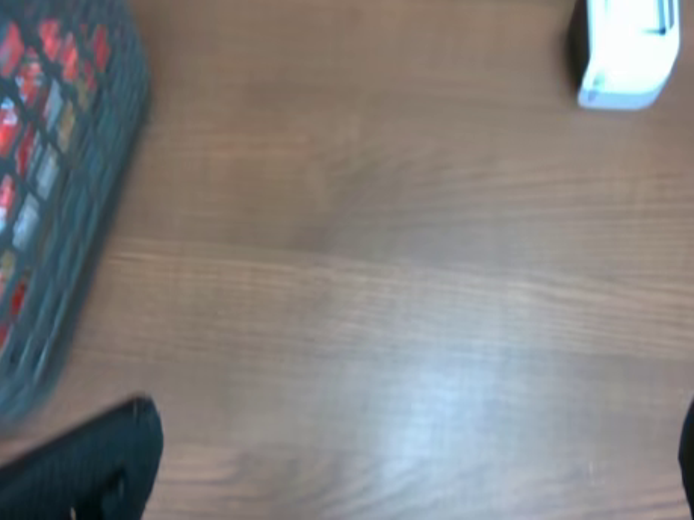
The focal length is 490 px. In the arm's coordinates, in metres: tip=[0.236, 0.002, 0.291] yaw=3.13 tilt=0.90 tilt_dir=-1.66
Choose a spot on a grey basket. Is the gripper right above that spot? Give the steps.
Grey basket: pixel (37, 61)
Spot straight below the gripper: (366, 465)
Error right in the image ~ -0.209 m
Error up in the image ~ 0.210 m
Image right, in the arm's axes = (cos(yaw), sin(yaw)) = (cos(3.13), sin(3.13)) = (-1.000, 0.012)
Image up, in the arm's axes = (-sin(yaw), cos(yaw)) = (-0.012, -1.000)
Move = error right * image right + error up * image up = -0.209 * (-1.000, 0.012) + 0.210 * (-0.012, -1.000) = (0.206, -0.213) m
Target = tip + move = (0.236, 0.002) + (0.206, -0.213) = (0.442, -0.211) m
Distance to move = sqrt(0.206**2 + (-0.213)**2) = 0.296 m
Lined up (within 0.02 m)? 0.296 >= 0.02, so no
